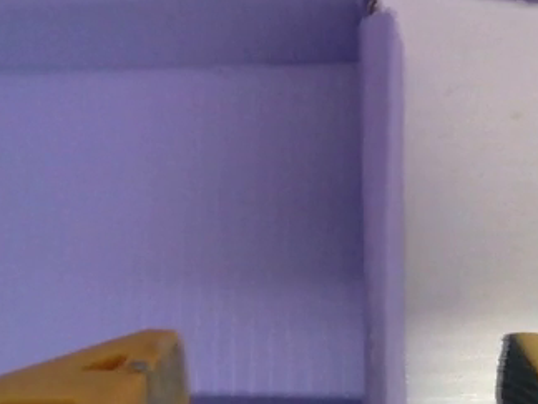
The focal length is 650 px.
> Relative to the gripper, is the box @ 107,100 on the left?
yep
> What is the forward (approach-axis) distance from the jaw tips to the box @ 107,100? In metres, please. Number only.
0.088
